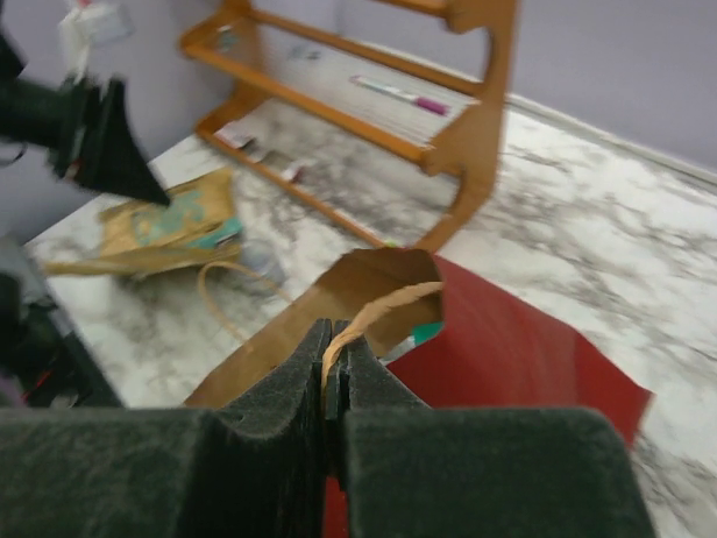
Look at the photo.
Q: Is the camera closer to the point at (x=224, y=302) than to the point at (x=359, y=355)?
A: no
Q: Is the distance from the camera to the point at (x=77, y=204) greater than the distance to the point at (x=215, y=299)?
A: yes
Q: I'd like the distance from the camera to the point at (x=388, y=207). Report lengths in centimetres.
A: 65.5 centimetres
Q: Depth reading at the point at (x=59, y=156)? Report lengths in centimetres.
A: 37.6 centimetres
